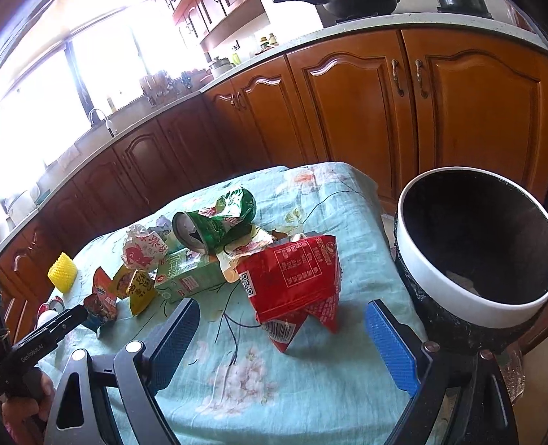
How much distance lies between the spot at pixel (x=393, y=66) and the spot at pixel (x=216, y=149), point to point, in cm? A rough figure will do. 128 centimeters
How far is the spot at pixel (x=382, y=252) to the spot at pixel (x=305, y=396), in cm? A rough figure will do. 13 centimeters
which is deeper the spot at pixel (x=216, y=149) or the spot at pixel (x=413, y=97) The spot at pixel (x=216, y=149)
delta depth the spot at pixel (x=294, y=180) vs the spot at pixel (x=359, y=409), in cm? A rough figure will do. 24 centimeters
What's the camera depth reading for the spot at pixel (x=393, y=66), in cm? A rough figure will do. 40 centimeters
